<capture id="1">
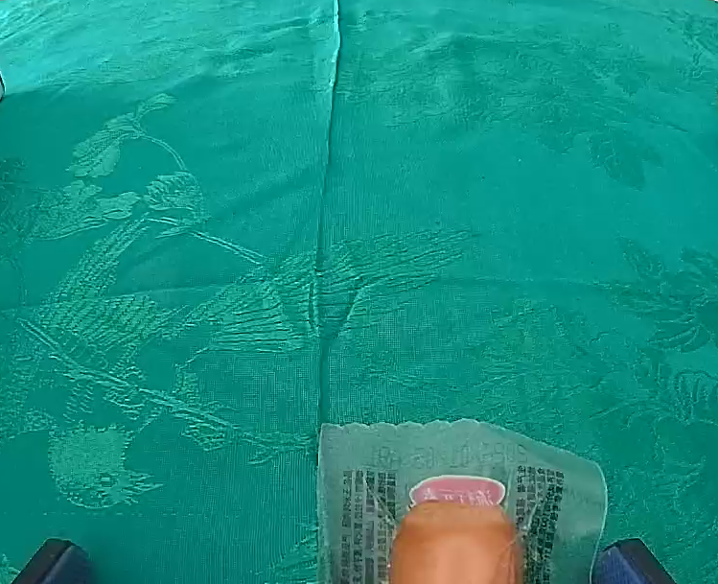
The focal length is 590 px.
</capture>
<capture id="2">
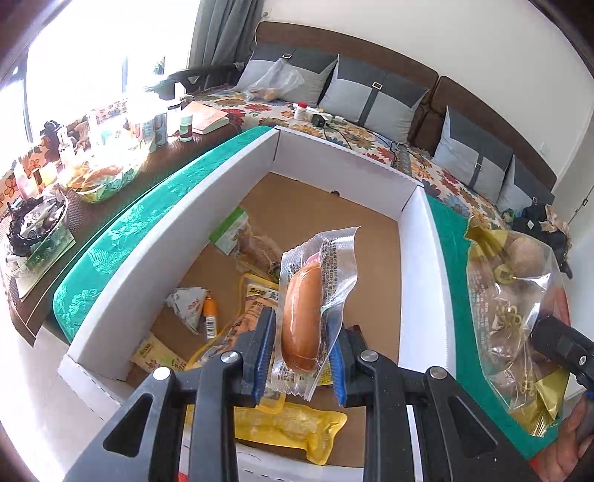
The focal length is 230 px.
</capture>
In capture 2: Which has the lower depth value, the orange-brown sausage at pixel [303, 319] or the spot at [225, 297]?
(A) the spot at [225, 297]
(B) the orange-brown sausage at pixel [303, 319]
(B)
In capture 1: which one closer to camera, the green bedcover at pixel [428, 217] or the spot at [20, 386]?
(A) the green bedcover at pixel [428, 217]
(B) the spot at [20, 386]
(B)
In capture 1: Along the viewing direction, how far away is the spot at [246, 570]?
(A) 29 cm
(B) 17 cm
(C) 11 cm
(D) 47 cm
(C)
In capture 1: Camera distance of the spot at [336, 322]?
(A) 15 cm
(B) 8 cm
(A)
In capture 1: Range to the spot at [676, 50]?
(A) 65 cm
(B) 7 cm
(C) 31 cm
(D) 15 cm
(C)
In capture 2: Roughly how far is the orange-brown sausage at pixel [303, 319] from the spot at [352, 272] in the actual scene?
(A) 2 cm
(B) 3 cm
(B)
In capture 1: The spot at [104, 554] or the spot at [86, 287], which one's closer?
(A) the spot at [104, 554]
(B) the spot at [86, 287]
(A)
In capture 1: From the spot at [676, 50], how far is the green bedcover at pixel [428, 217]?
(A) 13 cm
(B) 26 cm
(B)
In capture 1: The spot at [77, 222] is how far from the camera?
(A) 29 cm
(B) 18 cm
(B)
